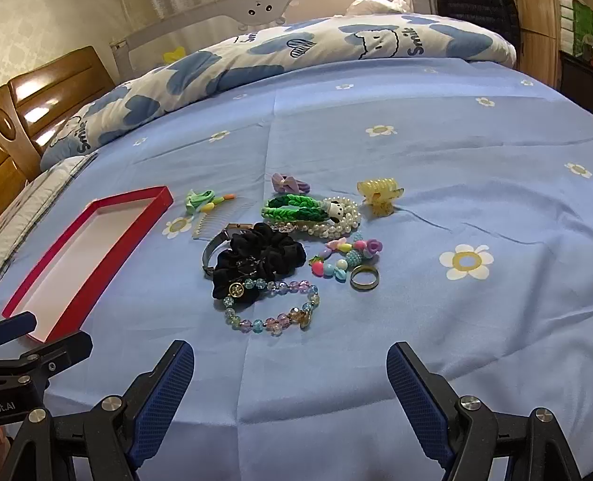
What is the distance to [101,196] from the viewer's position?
531 mm

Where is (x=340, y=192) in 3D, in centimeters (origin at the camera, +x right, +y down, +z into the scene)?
(5.0, -5.6, 33.1)

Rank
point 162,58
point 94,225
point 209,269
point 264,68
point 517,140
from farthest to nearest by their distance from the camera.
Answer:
1. point 162,58
2. point 264,68
3. point 94,225
4. point 517,140
5. point 209,269

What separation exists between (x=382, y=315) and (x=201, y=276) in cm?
17.3

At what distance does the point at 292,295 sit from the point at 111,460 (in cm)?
19.1

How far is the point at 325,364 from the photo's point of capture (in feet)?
0.571

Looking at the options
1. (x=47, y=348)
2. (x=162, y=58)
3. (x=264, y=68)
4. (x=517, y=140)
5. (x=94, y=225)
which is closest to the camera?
(x=47, y=348)

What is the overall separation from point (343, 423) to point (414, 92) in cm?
66.9

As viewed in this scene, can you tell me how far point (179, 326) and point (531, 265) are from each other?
0.994 ft

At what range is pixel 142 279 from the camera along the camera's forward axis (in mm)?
289

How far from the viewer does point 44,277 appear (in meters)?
0.349

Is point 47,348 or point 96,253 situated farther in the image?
point 96,253

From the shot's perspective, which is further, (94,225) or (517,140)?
(94,225)

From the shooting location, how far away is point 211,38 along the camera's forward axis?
1.357 meters

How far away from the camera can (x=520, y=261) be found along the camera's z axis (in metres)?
0.188

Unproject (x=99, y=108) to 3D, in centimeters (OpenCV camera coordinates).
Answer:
(-77.4, -55.2, 87.8)

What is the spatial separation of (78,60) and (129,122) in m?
0.989

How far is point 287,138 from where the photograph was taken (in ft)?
1.571

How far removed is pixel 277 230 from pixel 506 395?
0.771ft

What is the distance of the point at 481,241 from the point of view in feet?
0.723

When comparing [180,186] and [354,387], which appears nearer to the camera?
[354,387]

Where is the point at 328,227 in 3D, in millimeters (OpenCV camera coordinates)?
(30, -13, 270)

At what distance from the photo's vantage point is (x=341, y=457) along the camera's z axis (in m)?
0.127
